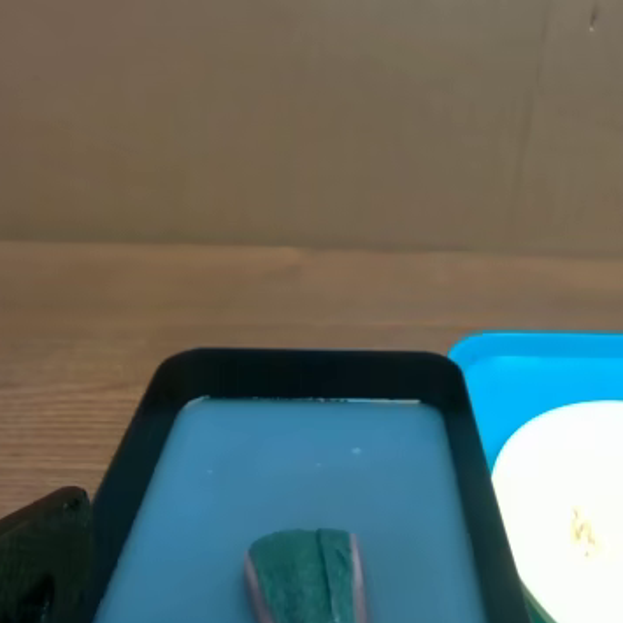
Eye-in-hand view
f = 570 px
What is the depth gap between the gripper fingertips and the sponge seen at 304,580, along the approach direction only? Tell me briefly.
Estimated 3.7 inches.
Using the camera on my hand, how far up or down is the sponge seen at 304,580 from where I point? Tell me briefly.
5.2 inches down relative to the gripper axis.
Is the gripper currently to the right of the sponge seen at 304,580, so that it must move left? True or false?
True.
